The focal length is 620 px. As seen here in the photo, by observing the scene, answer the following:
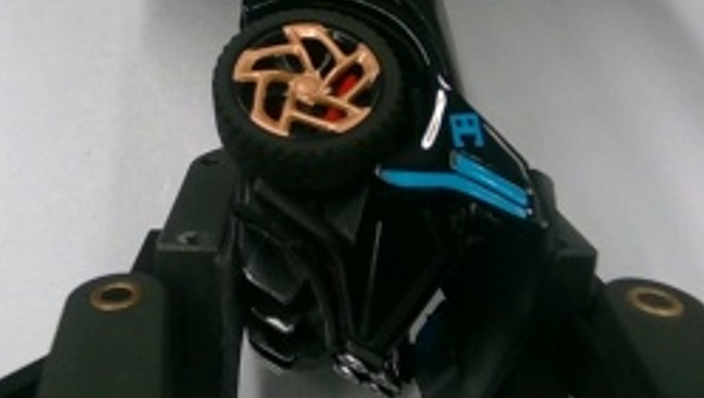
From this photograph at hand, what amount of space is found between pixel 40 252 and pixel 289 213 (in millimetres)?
82

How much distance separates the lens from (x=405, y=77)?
8.0 cm

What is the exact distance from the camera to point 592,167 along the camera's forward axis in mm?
142

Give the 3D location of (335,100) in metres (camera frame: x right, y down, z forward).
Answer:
(-0.002, -0.012, 0.074)

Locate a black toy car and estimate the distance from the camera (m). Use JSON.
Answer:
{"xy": [352, 94], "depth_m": 0.074}

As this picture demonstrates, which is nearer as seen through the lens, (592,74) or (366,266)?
(366,266)

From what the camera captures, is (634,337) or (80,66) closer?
(634,337)

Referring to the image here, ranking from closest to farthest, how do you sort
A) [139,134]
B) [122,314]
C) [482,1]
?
1. [122,314]
2. [139,134]
3. [482,1]

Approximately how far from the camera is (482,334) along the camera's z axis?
0.078m

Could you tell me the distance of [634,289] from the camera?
0.073 meters

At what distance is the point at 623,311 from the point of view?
69 mm

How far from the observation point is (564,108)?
14.9 cm

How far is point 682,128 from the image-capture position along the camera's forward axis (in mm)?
147

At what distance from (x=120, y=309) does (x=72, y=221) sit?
0.079 metres

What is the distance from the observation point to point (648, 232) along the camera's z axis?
0.135 m

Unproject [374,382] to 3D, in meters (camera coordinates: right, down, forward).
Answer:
(0.003, 0.023, 0.081)

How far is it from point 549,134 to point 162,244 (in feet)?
0.337
